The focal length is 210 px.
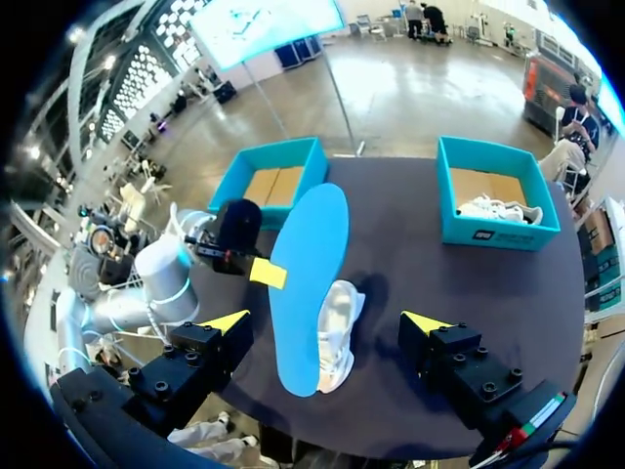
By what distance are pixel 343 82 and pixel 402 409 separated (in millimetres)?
3900

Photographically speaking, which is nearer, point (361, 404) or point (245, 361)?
point (361, 404)

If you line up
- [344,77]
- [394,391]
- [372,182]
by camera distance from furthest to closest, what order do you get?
[344,77], [372,182], [394,391]

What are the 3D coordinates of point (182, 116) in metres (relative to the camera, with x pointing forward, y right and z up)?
(5.063, -5.220, 4.478)

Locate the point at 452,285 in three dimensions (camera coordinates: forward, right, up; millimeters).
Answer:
(460, 333, -119)

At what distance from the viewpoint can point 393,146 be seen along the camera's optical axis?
5.889 feet

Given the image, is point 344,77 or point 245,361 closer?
point 245,361

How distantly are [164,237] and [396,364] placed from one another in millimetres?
598

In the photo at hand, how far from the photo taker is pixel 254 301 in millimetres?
606

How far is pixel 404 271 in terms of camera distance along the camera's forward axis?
51.8cm

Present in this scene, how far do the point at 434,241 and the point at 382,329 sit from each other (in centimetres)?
28.0

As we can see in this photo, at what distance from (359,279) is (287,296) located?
36.0 cm

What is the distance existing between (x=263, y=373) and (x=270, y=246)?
0.41m

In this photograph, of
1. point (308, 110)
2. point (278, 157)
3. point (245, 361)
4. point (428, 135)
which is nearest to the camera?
point (245, 361)

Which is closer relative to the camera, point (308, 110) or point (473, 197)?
point (473, 197)

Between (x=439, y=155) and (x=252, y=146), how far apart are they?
2694 millimetres

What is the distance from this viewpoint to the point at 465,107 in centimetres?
180.8

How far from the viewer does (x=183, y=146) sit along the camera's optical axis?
3.71 meters

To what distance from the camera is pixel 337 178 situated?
2.361 ft

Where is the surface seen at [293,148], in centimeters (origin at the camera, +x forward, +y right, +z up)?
(69.7, -12.0, 33.9)

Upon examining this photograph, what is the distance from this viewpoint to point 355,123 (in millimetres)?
2083

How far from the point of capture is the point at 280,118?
2.66 m

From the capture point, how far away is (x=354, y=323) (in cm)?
49.9
